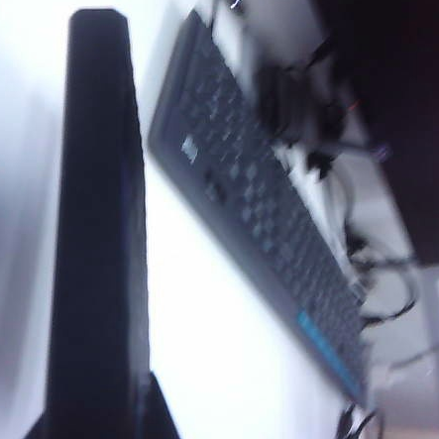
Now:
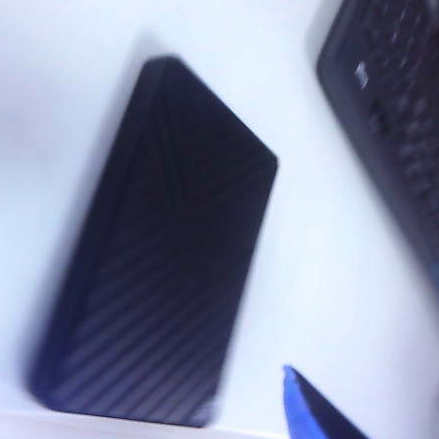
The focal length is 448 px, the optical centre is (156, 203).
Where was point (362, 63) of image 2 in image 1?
[189, 137]
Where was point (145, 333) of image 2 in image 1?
out of view
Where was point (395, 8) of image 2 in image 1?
[210, 88]
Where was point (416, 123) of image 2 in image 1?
[251, 187]
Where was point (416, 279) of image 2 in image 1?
[287, 333]
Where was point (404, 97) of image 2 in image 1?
[235, 165]
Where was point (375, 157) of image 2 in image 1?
[220, 223]
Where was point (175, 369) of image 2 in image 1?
out of view
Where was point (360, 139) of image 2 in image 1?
[202, 208]
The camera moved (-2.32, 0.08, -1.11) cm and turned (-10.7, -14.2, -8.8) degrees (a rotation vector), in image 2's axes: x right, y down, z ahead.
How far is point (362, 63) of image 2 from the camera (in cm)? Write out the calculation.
Same point in image 1: (189, 137)
Lens distortion: small
Without the rotation = (189, 137) rotated by (10.7, 14.2, 8.8) degrees = (327, 57)
Parallax in x = 327 - 362 = -35 px
Pixels from centre = 327 - 156 = 171 px
Depth = (focal length * move right - pixels from centre * move ahead) / parallax = (448 * (-2.32) - 171 * (-1.11)) / (-35) = (-1039.36 - (-189.81)) / (-35) = -849.55 / (-35) = 24.3 cm
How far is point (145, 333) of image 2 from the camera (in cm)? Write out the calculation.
Same point in image 1: out of view, so can't triangulate
Estimated depth ~ 15.0 cm
